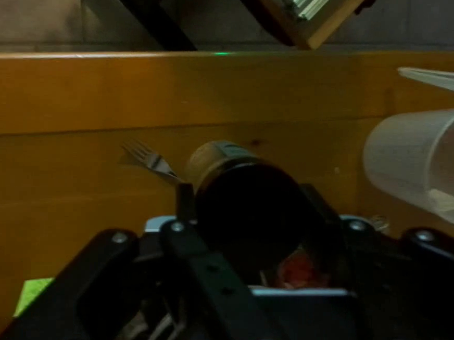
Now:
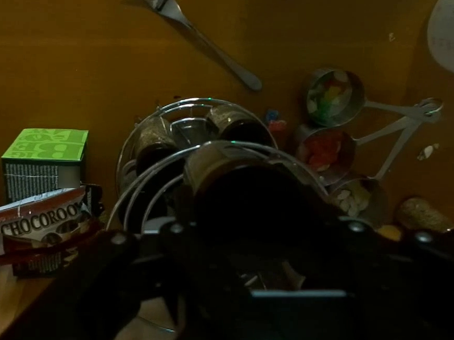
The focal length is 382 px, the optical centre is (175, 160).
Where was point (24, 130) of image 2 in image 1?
[27, 282]
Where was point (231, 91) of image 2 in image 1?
hidden
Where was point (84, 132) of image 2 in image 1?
hidden
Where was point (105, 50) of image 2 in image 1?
[104, 202]
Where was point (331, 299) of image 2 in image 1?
on the gripper
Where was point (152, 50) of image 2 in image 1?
[145, 198]
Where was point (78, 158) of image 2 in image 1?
hidden
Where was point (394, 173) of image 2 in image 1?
hidden
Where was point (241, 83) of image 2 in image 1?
hidden
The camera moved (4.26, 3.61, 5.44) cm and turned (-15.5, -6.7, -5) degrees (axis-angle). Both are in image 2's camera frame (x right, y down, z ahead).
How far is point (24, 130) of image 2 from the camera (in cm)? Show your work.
In image 1: (27, 282)
Lens distortion: small
With the camera's turn undone = (27, 282) rotated by (15.5, 6.7, 5) degrees = (77, 162)
Parallax in x = 77 - 24 = 53 px
Pixels from centre = 77 - 175 = -98 px
Depth = (focal length * move right - pixels from centre * move ahead) / parallax = (382 * 4.26 - (-98) * 5.44) / 53 = (1627.32 - (-533.12)) / 53 = 2160.44 / 53 = 40.8 cm
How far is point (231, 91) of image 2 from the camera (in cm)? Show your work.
In image 1: hidden, so can't triangulate
Estimated depth ≈ 42.1 cm
